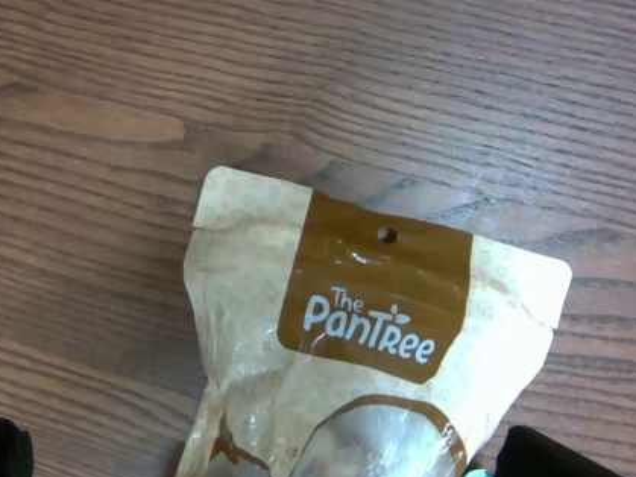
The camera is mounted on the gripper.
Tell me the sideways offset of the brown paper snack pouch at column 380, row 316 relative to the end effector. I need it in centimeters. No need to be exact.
5 centimeters to the right
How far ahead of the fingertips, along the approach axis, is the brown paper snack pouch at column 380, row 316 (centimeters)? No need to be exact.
9 centimeters
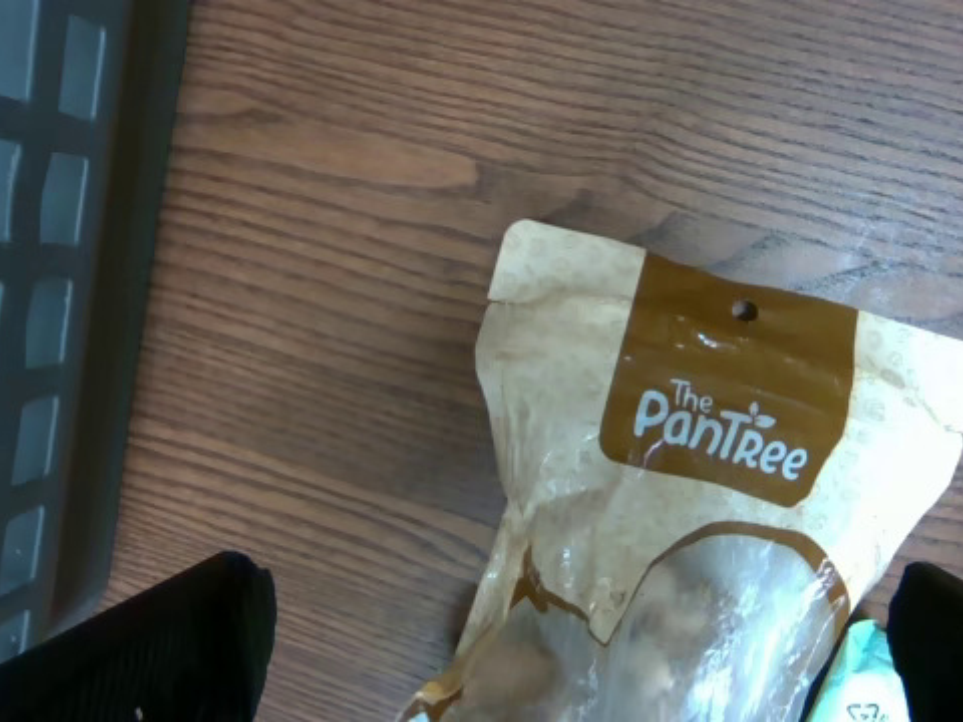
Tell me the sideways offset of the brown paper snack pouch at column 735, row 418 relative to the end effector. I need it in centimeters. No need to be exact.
5 centimeters to the right
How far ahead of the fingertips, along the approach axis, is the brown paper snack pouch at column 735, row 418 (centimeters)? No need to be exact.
9 centimeters
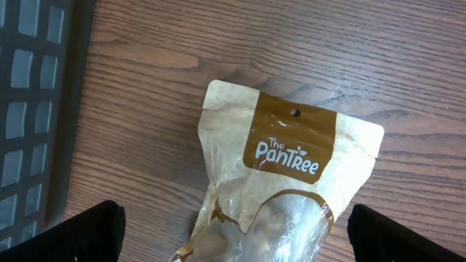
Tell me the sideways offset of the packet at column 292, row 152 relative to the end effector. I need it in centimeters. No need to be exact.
5 centimeters to the right
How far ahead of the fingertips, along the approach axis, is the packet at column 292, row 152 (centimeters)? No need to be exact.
9 centimeters
